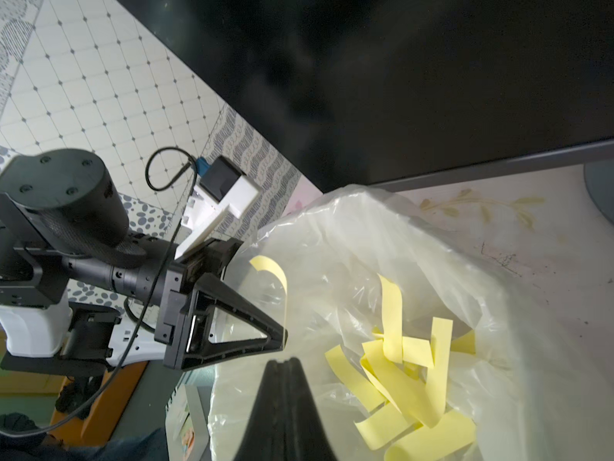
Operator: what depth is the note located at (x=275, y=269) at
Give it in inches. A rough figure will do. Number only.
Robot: 9
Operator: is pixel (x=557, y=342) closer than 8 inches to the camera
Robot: yes
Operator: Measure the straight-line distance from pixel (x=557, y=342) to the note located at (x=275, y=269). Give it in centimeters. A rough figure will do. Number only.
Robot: 18
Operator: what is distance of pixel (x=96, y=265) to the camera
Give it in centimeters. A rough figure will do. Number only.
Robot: 21
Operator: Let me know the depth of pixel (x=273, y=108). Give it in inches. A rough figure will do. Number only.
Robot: 9
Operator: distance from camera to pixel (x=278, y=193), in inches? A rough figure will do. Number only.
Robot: 32
